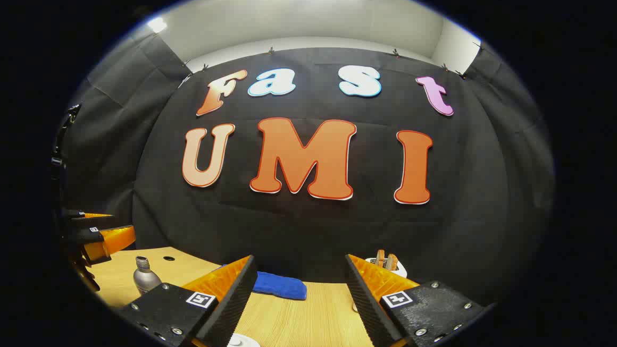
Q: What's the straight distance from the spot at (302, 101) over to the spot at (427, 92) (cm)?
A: 57.6 cm
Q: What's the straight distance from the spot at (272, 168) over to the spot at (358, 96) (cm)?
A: 45.6 cm
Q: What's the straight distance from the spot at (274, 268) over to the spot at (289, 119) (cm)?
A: 63.0 cm
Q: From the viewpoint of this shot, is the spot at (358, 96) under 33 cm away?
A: nope
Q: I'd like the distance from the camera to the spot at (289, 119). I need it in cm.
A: 59.8 cm
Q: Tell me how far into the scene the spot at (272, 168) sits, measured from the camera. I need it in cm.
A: 57.4 cm
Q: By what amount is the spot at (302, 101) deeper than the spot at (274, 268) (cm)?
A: 8.2 cm
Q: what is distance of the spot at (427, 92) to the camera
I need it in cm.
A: 54.9 cm
